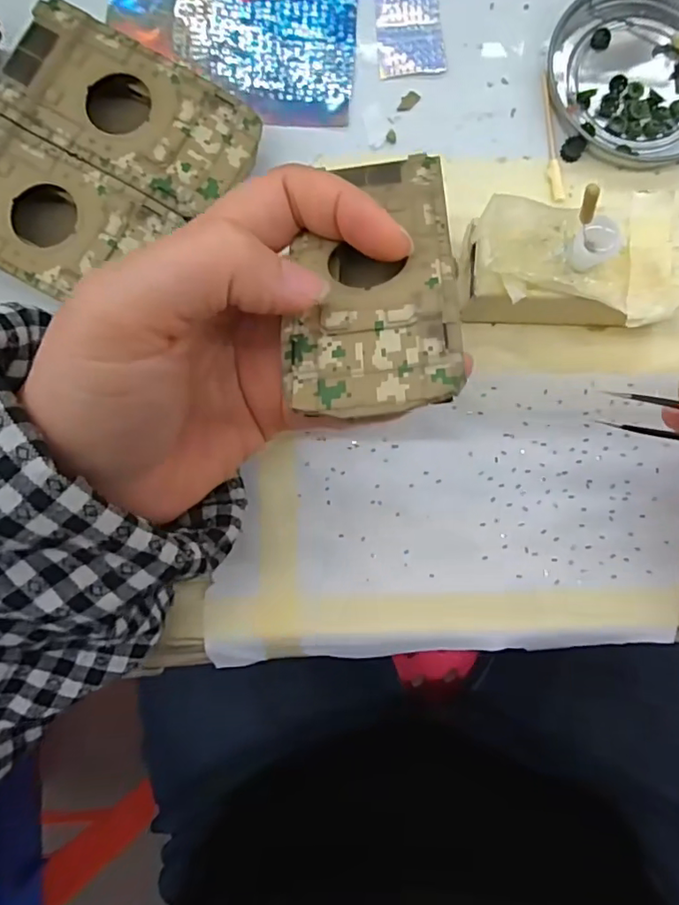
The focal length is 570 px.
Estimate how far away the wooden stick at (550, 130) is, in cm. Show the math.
Edge pixels: (542, 73), (563, 202)
True size: about 5.5 cm
Size in pixels = sqrt((563 - 542)^2 + (202 - 73)^2) = 131 px
Depth = focal length * true size / size in pixels = 570 * 5.5 / 131 = 23.9 cm
